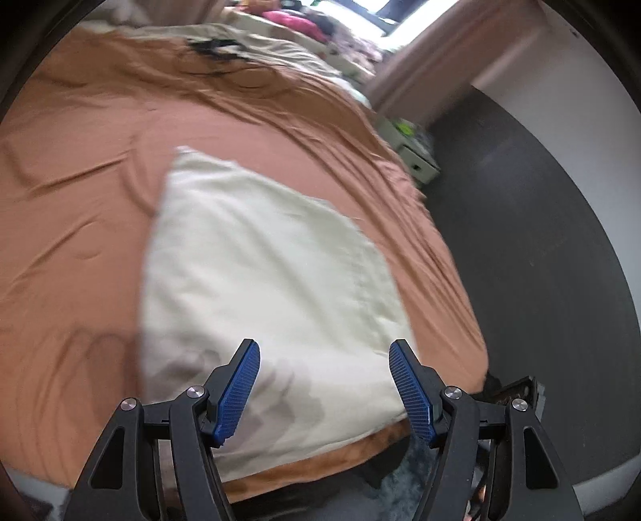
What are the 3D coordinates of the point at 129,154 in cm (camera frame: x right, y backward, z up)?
(-29.7, -25.6, 19.2)

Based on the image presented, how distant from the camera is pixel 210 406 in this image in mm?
70

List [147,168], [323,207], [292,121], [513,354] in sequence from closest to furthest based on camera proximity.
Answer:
[147,168] → [323,207] → [292,121] → [513,354]

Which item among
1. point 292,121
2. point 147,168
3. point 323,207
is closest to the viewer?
point 147,168

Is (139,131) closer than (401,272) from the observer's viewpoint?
Yes

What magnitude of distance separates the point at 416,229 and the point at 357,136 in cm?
38.3

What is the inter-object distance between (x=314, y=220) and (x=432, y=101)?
183.0 cm

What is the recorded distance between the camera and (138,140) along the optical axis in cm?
27.7

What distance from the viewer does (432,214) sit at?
1.637 meters

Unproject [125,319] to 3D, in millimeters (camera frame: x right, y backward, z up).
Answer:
(-182, -174, -37)

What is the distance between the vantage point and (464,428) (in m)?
0.056

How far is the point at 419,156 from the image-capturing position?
1416mm

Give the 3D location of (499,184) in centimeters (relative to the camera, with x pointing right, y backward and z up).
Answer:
(113.1, -119.4, 60.6)

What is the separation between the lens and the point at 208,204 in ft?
0.864

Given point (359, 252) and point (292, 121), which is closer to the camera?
point (359, 252)

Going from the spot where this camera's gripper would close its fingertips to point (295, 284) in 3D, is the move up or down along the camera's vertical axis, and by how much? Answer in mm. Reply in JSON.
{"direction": "up", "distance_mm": 28}

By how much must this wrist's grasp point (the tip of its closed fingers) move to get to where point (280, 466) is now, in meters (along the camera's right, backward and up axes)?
(-0.039, -0.052, -0.143)

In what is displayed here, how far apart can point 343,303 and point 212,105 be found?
535mm

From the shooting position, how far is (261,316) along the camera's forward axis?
0.762 ft

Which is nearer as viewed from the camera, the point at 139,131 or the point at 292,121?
the point at 139,131

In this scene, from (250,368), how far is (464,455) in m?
0.094

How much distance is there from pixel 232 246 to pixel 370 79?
171.4 centimetres

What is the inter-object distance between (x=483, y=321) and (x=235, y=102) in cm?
156.5

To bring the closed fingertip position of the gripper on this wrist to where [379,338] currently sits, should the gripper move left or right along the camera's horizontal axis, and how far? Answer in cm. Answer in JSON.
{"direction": "right", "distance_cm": 7.5}

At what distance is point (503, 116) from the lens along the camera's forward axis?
109.9 centimetres

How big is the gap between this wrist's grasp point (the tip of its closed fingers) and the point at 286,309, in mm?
130

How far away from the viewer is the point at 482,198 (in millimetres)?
1299
